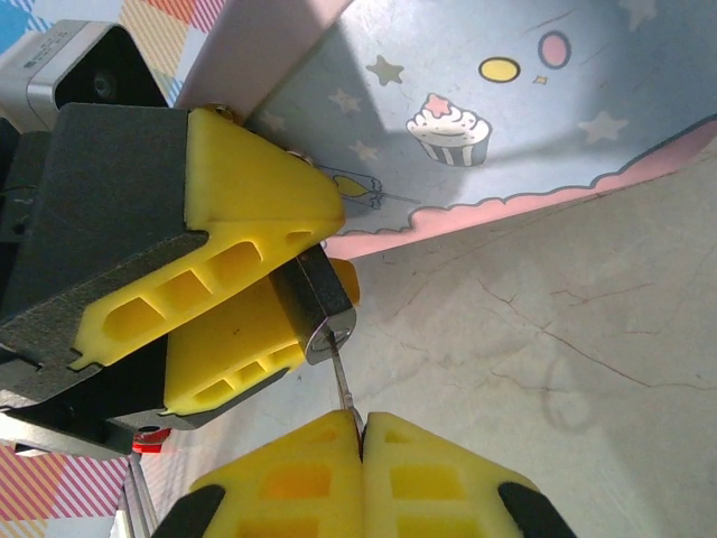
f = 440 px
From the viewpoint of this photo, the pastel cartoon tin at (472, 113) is 84 millimeters away.
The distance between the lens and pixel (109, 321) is 85 millimeters.
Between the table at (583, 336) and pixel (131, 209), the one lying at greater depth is the table at (583, 336).
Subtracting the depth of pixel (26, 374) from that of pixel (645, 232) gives 26 millimeters.
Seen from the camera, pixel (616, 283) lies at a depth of 111 millimeters.
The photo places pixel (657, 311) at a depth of 101 millimeters.
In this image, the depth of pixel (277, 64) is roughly 88 millimeters.
